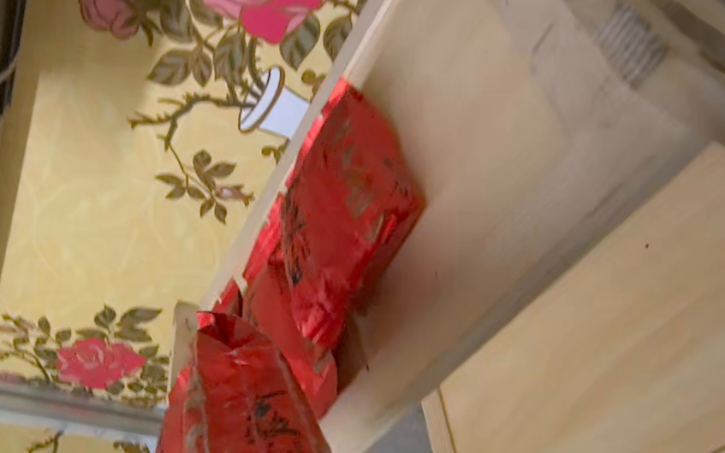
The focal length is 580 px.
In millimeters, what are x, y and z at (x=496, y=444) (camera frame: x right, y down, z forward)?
(88, 139, 396)

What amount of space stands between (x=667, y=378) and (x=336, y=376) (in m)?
0.20

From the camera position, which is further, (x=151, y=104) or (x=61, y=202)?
(x=61, y=202)

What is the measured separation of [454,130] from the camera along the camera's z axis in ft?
0.64

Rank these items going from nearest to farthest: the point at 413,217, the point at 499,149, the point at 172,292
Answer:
the point at 499,149
the point at 413,217
the point at 172,292

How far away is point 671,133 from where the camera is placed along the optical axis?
125 mm

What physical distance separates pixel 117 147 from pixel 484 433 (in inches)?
14.60

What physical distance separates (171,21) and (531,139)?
344mm

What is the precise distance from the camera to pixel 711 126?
0.400 ft

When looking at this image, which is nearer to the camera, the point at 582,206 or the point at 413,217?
the point at 582,206

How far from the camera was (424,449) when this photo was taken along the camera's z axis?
481 millimetres

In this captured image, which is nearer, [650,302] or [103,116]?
[650,302]

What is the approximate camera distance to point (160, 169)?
515mm

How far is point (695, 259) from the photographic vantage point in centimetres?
33.2

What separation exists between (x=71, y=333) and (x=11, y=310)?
7.5cm

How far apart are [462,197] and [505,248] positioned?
2.6 cm

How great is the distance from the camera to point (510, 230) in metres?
0.16

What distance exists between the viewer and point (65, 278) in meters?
0.60

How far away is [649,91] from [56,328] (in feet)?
2.31

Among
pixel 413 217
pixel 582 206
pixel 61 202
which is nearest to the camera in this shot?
pixel 582 206

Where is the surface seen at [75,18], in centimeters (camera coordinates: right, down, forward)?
(-21.2, -14.1, 41.3)

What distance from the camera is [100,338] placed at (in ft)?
2.25

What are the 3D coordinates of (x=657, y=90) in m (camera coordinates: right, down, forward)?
(0.055, -0.024, 0.124)
